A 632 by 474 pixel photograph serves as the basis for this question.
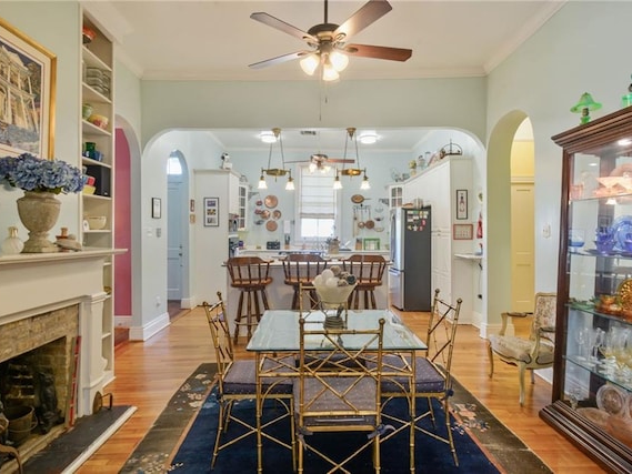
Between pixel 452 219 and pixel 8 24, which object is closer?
pixel 8 24

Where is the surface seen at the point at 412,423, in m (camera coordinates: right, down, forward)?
(0.52, 1.02, 2.08)

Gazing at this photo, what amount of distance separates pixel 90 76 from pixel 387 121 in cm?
313

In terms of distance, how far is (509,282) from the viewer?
15.1 feet

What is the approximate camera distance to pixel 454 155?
5538 millimetres

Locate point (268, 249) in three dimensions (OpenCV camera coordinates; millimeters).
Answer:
(-1036, 262, 8110)

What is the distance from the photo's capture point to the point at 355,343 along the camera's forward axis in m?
2.19

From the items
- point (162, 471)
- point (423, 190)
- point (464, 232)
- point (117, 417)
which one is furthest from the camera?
point (423, 190)

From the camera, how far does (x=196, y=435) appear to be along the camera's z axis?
97.2 inches

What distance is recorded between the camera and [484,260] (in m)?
4.64

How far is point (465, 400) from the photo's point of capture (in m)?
3.05

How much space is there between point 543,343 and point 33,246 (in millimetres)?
3726

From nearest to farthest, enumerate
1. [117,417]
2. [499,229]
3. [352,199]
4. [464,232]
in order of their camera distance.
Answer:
1. [117,417]
2. [499,229]
3. [464,232]
4. [352,199]

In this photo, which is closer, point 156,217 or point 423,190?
point 156,217

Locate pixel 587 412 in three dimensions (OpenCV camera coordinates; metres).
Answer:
(1.75, 1.14, 2.51)

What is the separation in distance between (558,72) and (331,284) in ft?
8.84

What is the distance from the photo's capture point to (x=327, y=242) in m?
7.78

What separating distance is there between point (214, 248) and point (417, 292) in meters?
3.49

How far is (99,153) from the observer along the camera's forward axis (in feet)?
10.7

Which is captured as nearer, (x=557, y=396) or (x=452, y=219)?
(x=557, y=396)

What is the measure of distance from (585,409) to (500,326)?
2.14 metres

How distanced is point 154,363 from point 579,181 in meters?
3.97

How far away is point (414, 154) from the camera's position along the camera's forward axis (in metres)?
8.32
